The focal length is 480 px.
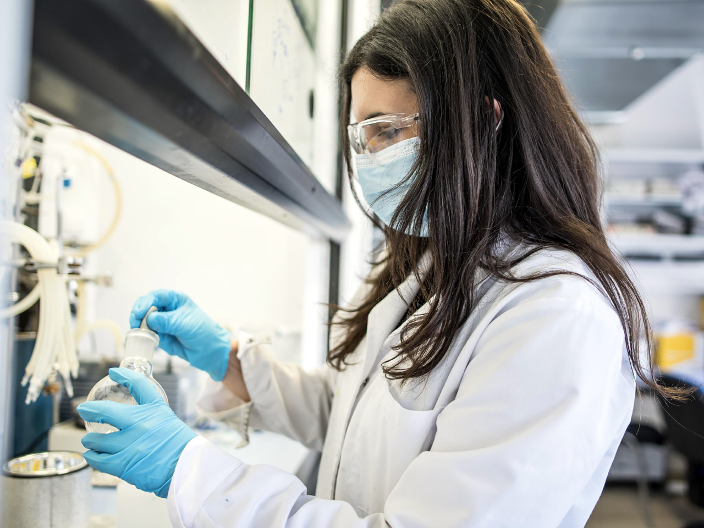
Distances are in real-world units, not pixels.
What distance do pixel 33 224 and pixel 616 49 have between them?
2.67 metres

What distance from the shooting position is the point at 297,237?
1.73 meters

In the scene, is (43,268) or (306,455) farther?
(306,455)

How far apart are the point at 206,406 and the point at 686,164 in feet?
13.2

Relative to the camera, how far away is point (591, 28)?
2213 millimetres

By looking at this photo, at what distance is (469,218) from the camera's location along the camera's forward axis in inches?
29.4

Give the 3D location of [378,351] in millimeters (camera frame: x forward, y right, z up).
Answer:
(877, 49, -161)

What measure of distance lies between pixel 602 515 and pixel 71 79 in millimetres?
3521

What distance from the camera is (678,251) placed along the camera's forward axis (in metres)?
3.60

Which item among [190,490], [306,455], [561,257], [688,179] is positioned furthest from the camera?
[688,179]

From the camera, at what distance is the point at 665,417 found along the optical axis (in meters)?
2.71

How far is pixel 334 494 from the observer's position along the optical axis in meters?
0.85

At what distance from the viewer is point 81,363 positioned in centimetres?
134

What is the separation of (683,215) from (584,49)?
6.45 feet

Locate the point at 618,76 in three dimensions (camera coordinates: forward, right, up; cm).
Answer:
(279, 156, 110)

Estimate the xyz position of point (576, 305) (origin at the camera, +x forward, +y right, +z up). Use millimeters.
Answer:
(623, 294, -54)

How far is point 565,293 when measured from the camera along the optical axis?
0.64 m

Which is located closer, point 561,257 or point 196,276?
point 561,257

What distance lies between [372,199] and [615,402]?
52cm

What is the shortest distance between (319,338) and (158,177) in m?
0.84

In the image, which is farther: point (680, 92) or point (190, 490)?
point (680, 92)

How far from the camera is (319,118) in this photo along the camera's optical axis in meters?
1.59

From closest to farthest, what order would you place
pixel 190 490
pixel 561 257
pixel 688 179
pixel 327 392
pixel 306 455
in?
pixel 190 490, pixel 561 257, pixel 327 392, pixel 306 455, pixel 688 179
